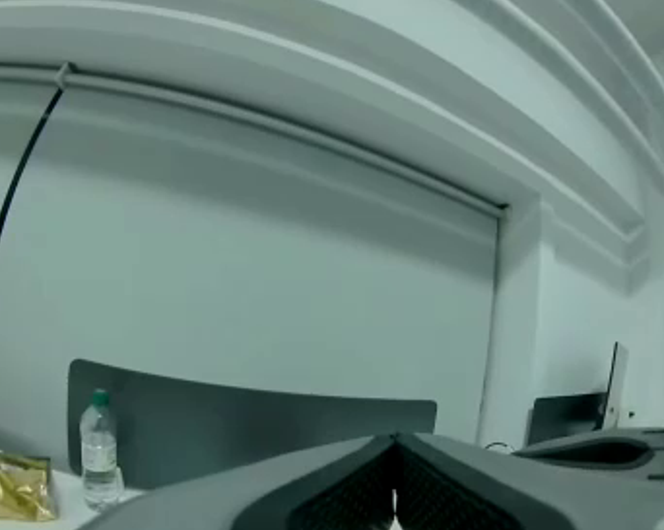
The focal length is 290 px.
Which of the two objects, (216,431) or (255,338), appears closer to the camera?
(216,431)

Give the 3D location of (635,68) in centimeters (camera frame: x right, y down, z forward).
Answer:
(89.7, -66.7, 52.2)

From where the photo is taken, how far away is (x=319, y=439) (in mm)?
577

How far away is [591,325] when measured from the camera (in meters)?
1.083

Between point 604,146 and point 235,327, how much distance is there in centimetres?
196.9

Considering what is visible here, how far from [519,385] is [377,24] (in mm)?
1334

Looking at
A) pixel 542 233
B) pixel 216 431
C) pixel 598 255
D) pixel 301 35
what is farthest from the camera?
pixel 598 255

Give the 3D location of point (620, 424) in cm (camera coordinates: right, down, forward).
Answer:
(150.6, 85.4, 94.8)

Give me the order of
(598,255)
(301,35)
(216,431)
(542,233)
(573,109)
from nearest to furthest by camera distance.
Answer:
(216,431) < (301,35) < (542,233) < (573,109) < (598,255)

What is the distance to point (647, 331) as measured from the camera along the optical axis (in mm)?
1078

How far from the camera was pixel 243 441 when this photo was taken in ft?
1.775

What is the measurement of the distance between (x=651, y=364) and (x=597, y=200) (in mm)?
1042

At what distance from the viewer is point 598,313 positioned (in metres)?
1.115

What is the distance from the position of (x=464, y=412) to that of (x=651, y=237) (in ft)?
5.550

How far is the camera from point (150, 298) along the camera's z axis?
0.791m

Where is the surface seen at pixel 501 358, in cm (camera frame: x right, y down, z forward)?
(65.9, 36.8, 98.3)

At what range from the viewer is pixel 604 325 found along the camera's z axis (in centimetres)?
112.1

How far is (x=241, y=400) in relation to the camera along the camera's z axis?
554mm

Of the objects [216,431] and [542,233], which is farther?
[542,233]

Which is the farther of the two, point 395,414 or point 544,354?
point 544,354

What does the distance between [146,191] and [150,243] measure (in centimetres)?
16.1

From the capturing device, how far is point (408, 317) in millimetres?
981

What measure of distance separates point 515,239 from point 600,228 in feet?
2.433
